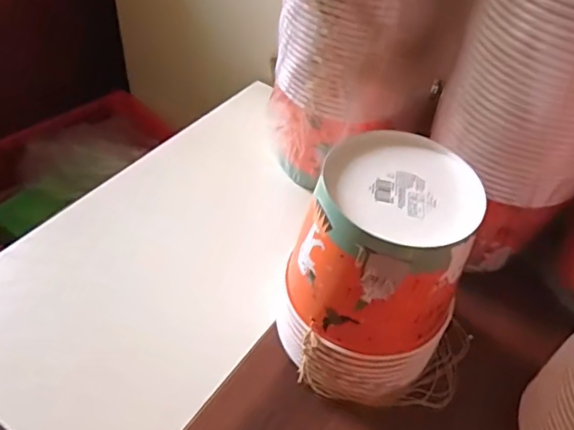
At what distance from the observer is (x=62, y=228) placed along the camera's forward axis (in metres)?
0.629

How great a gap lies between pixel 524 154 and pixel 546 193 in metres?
0.060

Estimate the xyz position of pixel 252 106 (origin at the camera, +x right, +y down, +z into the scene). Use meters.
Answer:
(-0.053, -0.169, 0.825)

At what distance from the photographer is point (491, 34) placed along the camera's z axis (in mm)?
447

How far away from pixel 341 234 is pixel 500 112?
7.84 inches

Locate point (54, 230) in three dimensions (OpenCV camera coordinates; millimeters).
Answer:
(-266, 18, 623)

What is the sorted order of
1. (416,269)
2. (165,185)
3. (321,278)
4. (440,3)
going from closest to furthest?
1. (416,269)
2. (321,278)
3. (440,3)
4. (165,185)

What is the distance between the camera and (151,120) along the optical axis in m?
1.142

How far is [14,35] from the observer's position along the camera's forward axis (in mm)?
1028

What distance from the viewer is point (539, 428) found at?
0.473m

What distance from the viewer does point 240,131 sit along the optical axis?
2.624ft

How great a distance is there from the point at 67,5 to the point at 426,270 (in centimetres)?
97.3

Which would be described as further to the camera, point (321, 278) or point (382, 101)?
point (382, 101)

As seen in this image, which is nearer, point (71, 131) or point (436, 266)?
point (436, 266)

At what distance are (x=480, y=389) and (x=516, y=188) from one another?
207 mm

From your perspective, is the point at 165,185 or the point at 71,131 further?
the point at 71,131

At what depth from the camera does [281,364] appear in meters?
0.524

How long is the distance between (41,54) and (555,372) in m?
1.063

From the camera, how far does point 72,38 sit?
1.112 meters

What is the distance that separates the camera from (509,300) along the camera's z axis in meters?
0.617

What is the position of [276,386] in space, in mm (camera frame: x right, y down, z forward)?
(-10, 163, 509)

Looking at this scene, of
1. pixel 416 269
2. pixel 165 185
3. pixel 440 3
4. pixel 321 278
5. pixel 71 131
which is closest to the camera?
pixel 416 269

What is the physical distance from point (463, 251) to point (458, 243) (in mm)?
19
